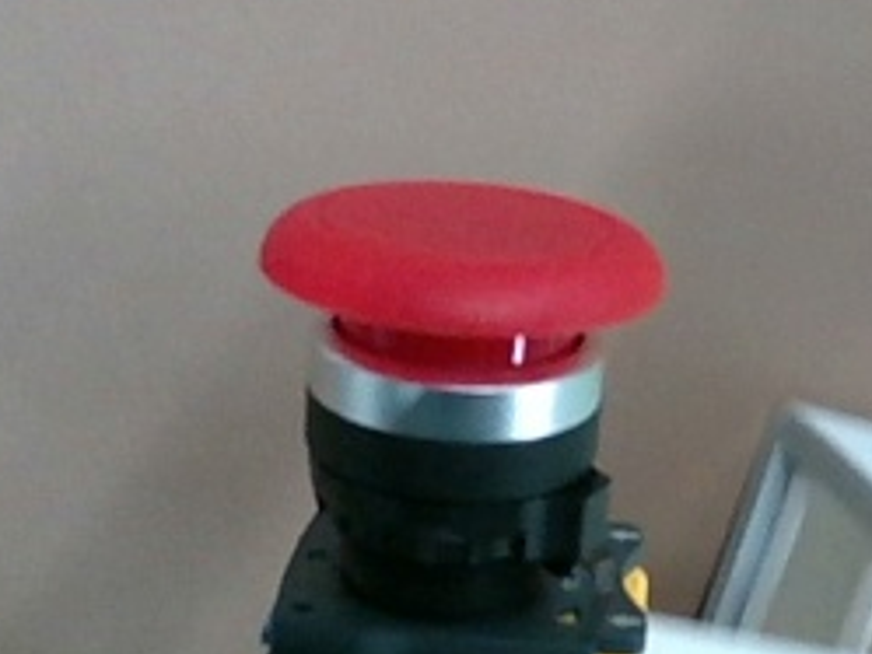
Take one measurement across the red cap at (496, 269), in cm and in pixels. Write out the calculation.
Physical size ≈ 4.0 cm
Opposite edges: (272, 227), (661, 301)
Size in pixels = √((661 − 272)² + (301 − 227)²) = 396 px
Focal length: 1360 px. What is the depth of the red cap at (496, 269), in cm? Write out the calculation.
Depth = focal length × physical size ÷ size in pixels = 1360 × 4.0 ÷ 396 = 13.7 cm
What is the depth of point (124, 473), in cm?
38.8
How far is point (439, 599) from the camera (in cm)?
13.4
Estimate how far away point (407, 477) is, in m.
0.13
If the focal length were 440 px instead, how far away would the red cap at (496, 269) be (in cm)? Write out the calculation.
Depth = focal length × physical size ÷ size in pixels = 440 × 4.0 ÷ 396 = 4.4 cm
